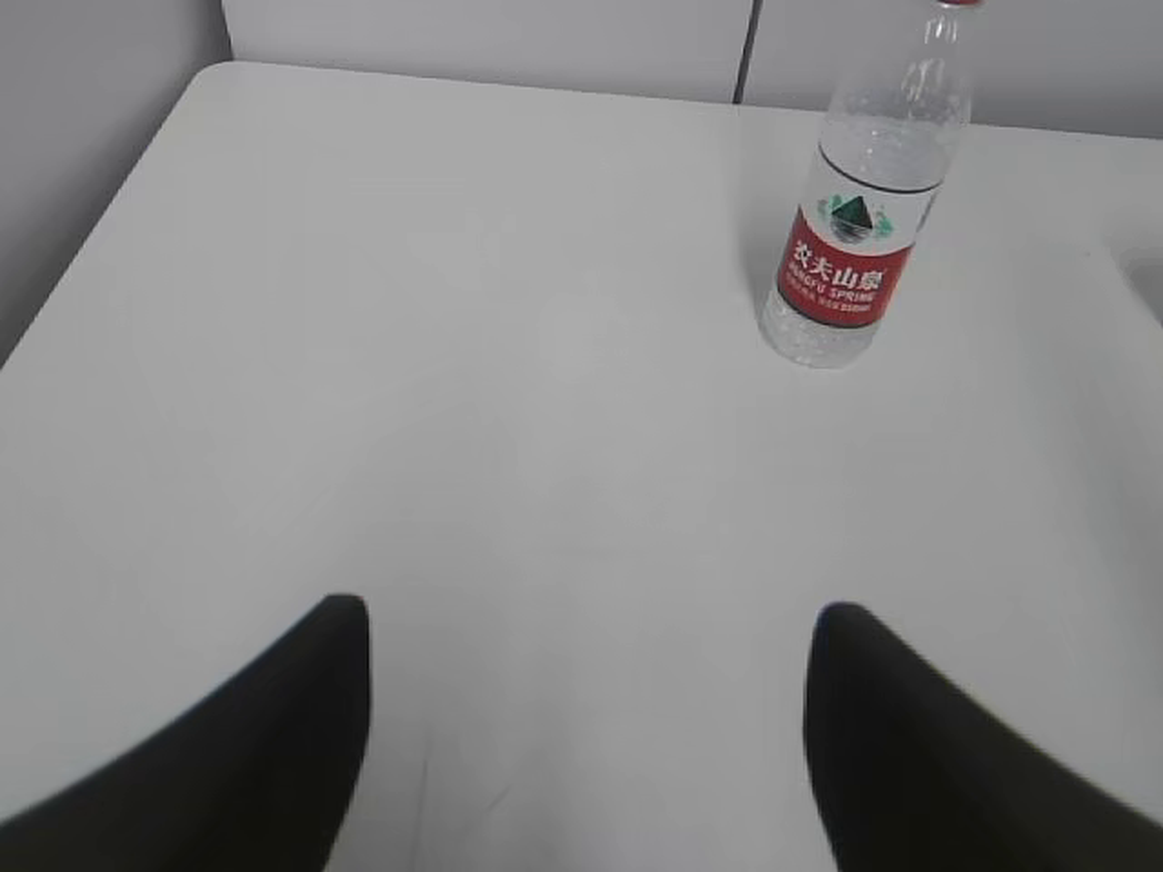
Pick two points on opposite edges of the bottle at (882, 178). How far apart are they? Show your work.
Actual size: about 5.7 cm
Opposite edges: (816, 151), (933, 200)
Size in the image = sqrt((933 - 816)^2 + (200 - 151)^2) = 127 px
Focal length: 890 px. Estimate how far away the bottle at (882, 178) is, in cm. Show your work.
Depth = focal length * actual size / size in the image = 890 * 5.7 / 127 = 39.9 cm
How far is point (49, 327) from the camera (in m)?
0.459
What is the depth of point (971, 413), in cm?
46.4
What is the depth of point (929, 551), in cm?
40.3
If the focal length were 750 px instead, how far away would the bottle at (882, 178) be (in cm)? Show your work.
Depth = focal length * actual size / size in the image = 750 * 5.7 / 127 = 33.7 cm
